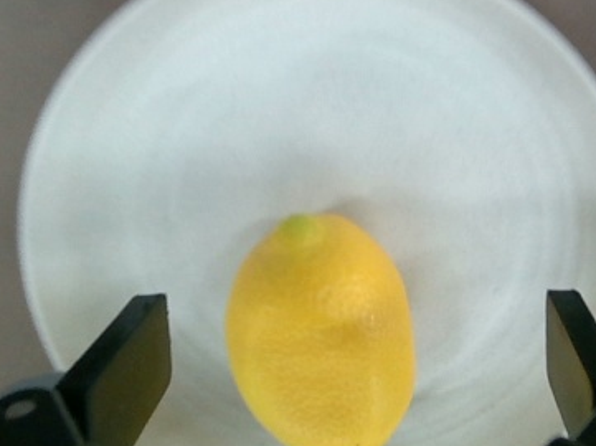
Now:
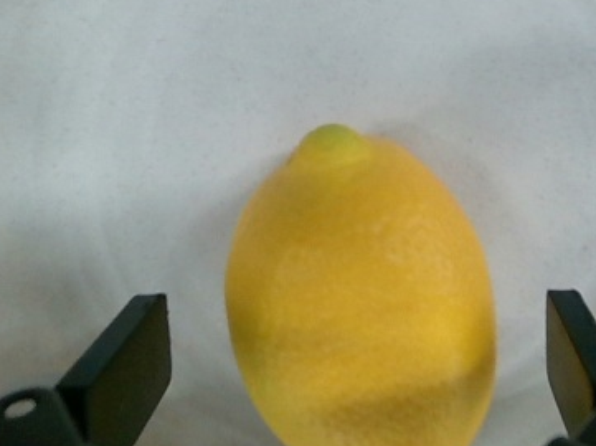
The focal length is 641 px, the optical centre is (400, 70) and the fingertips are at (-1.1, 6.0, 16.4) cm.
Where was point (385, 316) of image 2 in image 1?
[326, 352]
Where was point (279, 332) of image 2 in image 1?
[256, 360]
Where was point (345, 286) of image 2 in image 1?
[299, 332]
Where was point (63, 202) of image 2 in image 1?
[114, 249]
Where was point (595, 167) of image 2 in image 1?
[504, 231]
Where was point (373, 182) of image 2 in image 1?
[322, 260]
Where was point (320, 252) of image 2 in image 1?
[283, 310]
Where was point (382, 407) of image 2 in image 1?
[325, 409]
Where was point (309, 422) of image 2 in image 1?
[278, 417]
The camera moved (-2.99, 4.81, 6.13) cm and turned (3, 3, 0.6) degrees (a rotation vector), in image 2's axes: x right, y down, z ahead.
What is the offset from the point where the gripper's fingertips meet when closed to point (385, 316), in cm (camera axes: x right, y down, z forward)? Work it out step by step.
Match in image 1: (326, 352)
Lens distortion: small
Without the rotation = (326, 352) rotated by (-3, -3, -0.6) degrees = (293, 396)
Shift in x = 293 - 385 = -92 px
Pixels from centre = 293 - 400 = -107 px
Depth = (focal length * move right - pixels from centre * move ahead) / shift = (641 * (-2.99) - (-107) * 6.13) / (-92) = (-1916.59 - (-655.91)) / (-92) = -1260.68 / (-92) = 13.7 cm
Right of the camera = (x - centre x) * depth / focal length = (385 - 400) * 13.7 / 641 = -0.3 cm
Down from the camera = (y - centre y) * depth / focal length = (316 - 70) * 13.7 / 641 = 5.3 cm
From the fingertips = (right, down, depth) - fingertips = (-0.3, 5.3, 13.7) - (-1.1, 6.0, 16.4) = (0.8, -0.7, -2.7) cm
Between the fingers? maybe
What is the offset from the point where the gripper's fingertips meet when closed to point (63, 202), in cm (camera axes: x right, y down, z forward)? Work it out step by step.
Match in image 1: (114, 249)
Lens distortion: small
Without the rotation = (114, 249) rotated by (-3, -3, -0.6) degrees = (70, 294)
Shift in y = 294 - 202 = 92 px
Pixels from centre = 294 - 70 = 224 px
Depth = (focal length * move down - pixels from centre * move ahead) / shift = (641 * 4.81 - 224 * 6.13) / 92 = (3083.21 - 1373.12) / 92 = 1710.09 / 92 = 18.6 cm
Right of the camera = (x - centre x) * depth / focal length = (63 - 400) * 18.6 / 641 = -9.8 cm
Down from the camera = (y - centre y) * depth / focal length = (202 - 70) * 18.6 / 641 = 3.8 cm
From the fingertips = (right, down, depth) - fingertips = (-9.8, 3.8, 18.6) - (-1.1, 6.0, 16.4) = (-8.7, -2.2, 2.2) cm
Between the fingers? no
